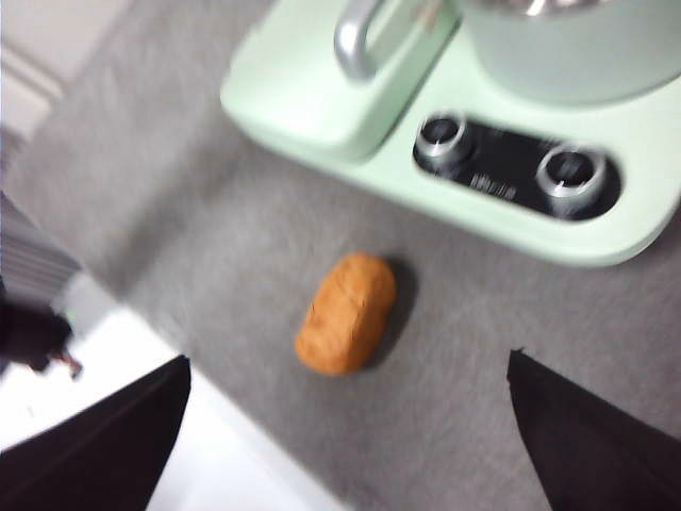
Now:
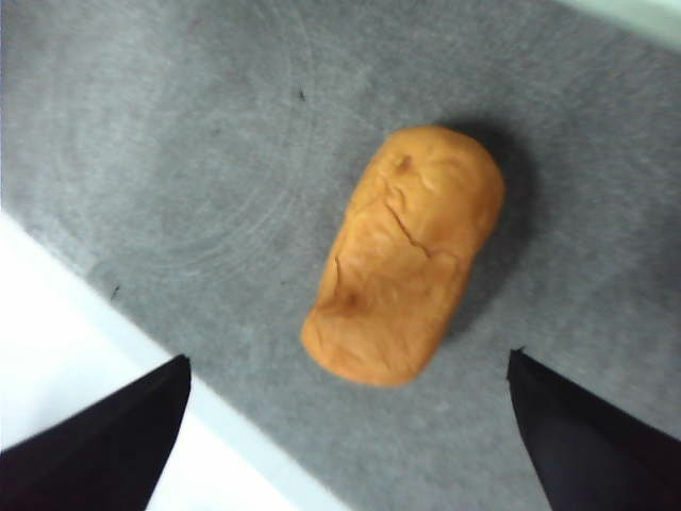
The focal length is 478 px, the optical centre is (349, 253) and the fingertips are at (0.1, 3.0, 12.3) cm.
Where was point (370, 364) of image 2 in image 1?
[324, 351]
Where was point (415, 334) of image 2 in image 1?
[344, 335]
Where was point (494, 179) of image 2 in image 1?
[389, 277]
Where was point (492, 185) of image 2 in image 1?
[388, 279]
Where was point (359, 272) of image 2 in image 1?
[322, 309]
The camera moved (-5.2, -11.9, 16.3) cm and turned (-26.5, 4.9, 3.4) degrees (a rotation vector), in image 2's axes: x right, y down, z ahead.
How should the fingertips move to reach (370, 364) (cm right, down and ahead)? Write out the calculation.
Match in image 1: (324, 351)
Lens distortion: small
Without the rotation = (324, 351) rotated by (26.5, -4.9, -3.4) degrees = (281, 128)
Shift in y = 128 − 364 = -236 px
Pixels from centre = 128 − 253 = -125 px
Depth = (focal length × move down − pixels from centre × move ahead) ÷ shift = (478 × (-11.9) − (-125) × 16.3) ÷ (-236) = (-5688.2 − (-2037.5)) ÷ (-236) = -3650.7 ÷ (-236) = 15.5 cm
Right of the camera = (x − centre x) × depth ÷ focal length = (370 − 349) × 15.5 ÷ 478 = 0.7 cm
Down from the camera = (y − centre y) × depth ÷ focal length = (364 − 253) × 15.5 ÷ 478 = 3.6 cm
From the fingertips = (right, down, depth) − fingertips = (0.7, 3.6, 15.5) − (0.1, 3.0, 12.3) = (0.6, 0.6, 3.2) cm
If I closed now, would that point be between the fingertips? no
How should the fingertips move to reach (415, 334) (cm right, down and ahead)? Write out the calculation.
Match in image 1: (344, 335)
Lens distortion: small
Without the rotation = (344, 335) rotated by (26.5, -4.9, -3.4) degrees = (300, 110)
Shift in y = 110 − 334 = -224 px
Pixels from centre = 110 − 253 = -143 px
Depth = (focal length × move down − pixels from centre × move ahead) ÷ shift = (478 × (-11.9) − (-143) × 16.3) ÷ (-224) = (-5688.2 − (-2330.9)) ÷ (-224) = -3357.3 ÷ (-224) = 15.0 cm
Right of the camera = (x − centre x) × depth ÷ focal length = (415 − 349) × 15.0 ÷ 478 = 2.1 cm
Down from the camera = (y − centre y) × depth ÷ focal length = (334 − 253) × 15.0 ÷ 478 = 2.5 cm
From the fingertips = (right, down, depth) − fingertips = (2.1, 2.5, 15.0) − (0.1, 3.0, 12.3) = (2.0, -0.5, 2.7) cm
If I closed now, would that point be between the fingertips? no
